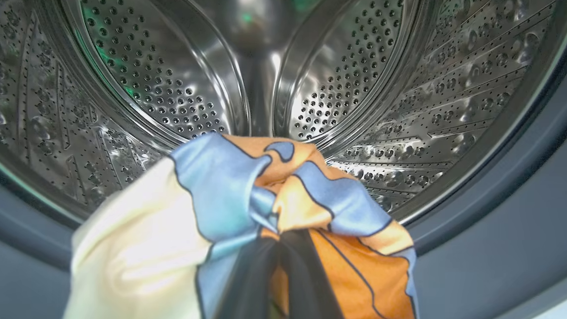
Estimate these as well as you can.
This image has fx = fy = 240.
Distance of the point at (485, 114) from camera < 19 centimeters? No
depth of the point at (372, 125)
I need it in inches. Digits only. 15.8
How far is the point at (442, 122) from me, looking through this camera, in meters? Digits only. 0.300
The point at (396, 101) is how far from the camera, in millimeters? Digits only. 372
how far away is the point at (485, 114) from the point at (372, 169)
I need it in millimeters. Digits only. 152
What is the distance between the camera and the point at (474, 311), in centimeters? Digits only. 12.5
